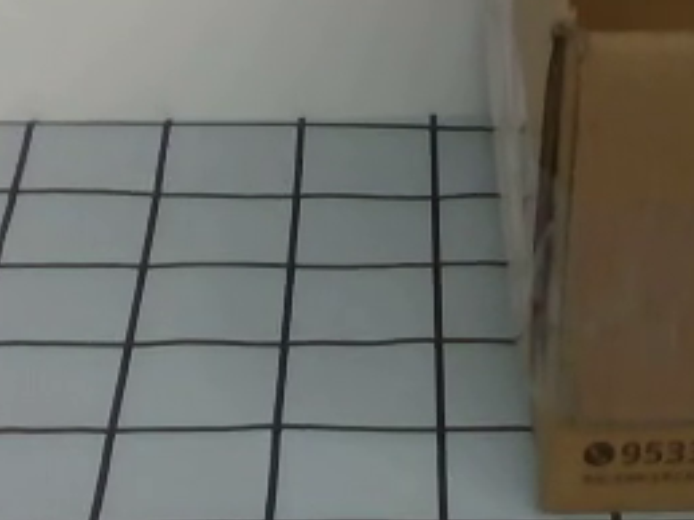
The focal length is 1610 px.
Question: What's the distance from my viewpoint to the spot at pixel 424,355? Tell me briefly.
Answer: That's 50.6cm.

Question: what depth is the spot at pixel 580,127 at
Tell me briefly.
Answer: 35.9cm, roughly.

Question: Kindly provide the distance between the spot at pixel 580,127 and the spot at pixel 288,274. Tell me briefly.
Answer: About 19.9cm.

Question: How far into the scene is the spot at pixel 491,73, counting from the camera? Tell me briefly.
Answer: Close to 55.6cm.

